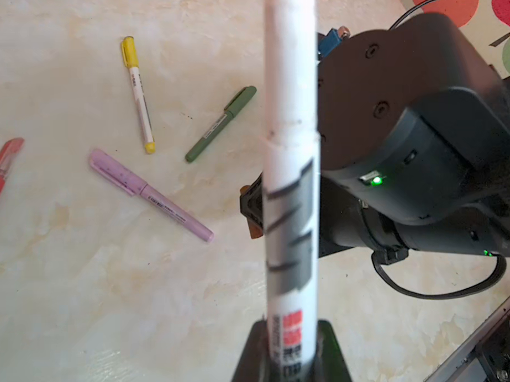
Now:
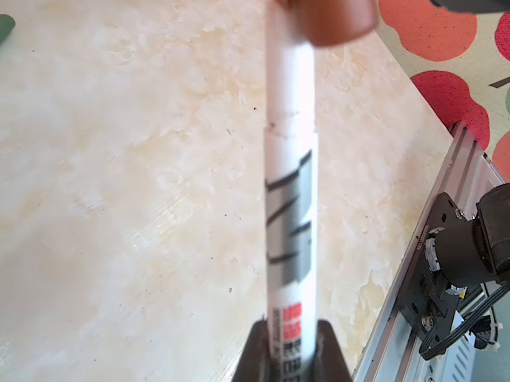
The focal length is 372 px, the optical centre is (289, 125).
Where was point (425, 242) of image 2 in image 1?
out of view
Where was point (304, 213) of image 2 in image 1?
moved
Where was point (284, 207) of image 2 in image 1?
moved
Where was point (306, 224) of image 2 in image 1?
moved
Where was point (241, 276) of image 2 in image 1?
[354, 270]
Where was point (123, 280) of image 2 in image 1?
hidden
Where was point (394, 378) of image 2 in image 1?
out of view
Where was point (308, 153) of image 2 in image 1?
moved
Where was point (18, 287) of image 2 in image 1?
[242, 223]
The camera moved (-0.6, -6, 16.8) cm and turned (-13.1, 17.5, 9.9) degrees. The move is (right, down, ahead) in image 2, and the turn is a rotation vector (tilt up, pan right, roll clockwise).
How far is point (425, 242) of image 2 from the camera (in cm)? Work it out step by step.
Same point in image 1: out of view, so can't triangulate
Estimated depth ≈ 44.2 cm
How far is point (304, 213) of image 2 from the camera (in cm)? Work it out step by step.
Same point in image 1: it moved, so can't triangulate
Estimated depth ≈ 6.8 cm
